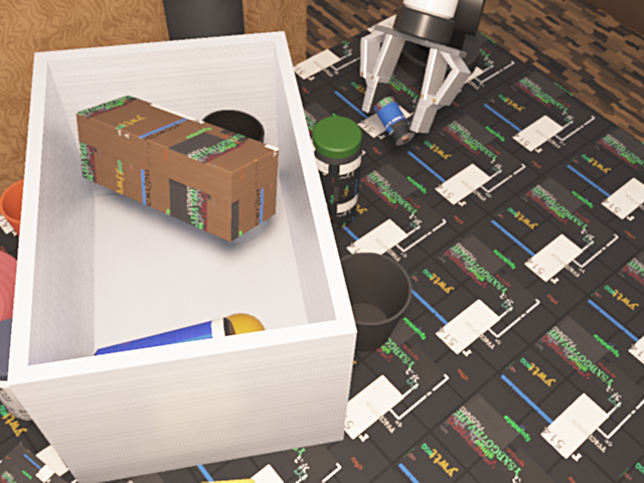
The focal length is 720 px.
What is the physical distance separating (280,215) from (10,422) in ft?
1.249

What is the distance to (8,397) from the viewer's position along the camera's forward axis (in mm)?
699

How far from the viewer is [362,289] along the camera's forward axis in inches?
32.26

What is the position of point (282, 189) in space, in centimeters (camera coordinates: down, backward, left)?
(-6.6, -92.5, 5.1)

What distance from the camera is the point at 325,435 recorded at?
722mm

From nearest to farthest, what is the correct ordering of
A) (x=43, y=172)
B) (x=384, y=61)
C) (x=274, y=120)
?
1. (x=43, y=172)
2. (x=384, y=61)
3. (x=274, y=120)

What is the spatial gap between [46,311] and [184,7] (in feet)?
1.178

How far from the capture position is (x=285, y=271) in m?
0.862

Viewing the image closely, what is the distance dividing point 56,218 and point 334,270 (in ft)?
0.937

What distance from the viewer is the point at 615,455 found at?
29.00 inches

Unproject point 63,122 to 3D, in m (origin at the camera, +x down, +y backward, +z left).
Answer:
(-0.129, -0.792, 0.280)

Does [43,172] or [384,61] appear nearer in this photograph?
[43,172]

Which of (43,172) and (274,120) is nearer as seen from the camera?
(43,172)

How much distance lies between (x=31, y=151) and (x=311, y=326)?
31.7 centimetres

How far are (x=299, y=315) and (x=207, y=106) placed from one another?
0.263 m

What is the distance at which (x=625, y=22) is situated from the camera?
217.2 cm

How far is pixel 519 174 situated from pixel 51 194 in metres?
0.594

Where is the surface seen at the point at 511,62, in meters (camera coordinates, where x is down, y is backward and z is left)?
(-0.276, -1.110, -0.293)

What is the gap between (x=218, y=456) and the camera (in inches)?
28.11

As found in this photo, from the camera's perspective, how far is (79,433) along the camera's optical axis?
2.023ft

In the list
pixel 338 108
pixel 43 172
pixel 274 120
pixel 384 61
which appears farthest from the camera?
pixel 338 108

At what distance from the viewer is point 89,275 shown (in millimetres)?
818

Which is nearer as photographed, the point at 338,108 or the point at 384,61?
the point at 384,61
